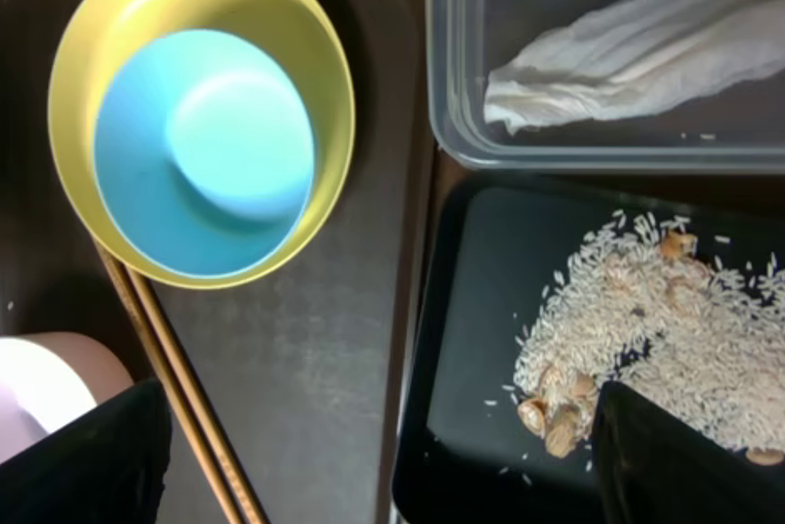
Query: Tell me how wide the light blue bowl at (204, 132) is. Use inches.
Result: Measured across, the light blue bowl at (204, 132) comes to 4.5 in.
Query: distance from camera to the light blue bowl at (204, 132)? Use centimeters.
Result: The camera is separated from the light blue bowl at (204, 132) by 30.9 cm.
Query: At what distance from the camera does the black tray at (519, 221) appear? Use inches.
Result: From the lens, the black tray at (519, 221) is about 11.0 in away.
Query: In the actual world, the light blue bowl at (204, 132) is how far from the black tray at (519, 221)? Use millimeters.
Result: The distance of the light blue bowl at (204, 132) from the black tray at (519, 221) is about 182 mm.
